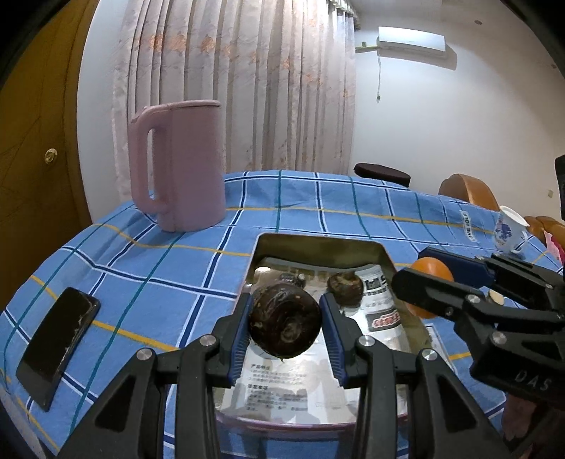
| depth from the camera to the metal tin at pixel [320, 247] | 26 cm |
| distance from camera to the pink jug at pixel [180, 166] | 29 cm |
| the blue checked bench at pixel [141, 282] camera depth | 22 cm |
